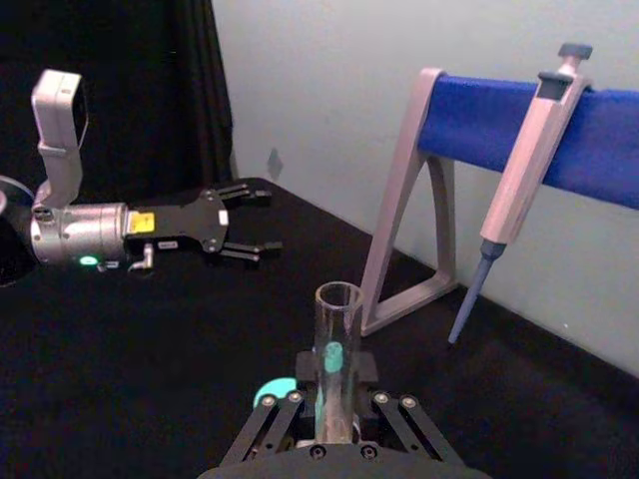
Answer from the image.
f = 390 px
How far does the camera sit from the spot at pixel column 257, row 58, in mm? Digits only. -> 782
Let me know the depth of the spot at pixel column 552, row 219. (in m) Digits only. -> 0.408
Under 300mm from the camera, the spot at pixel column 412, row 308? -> no
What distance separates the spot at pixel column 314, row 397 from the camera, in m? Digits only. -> 0.139
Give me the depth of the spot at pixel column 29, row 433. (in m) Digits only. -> 0.329
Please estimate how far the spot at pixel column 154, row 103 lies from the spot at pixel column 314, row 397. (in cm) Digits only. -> 92.0
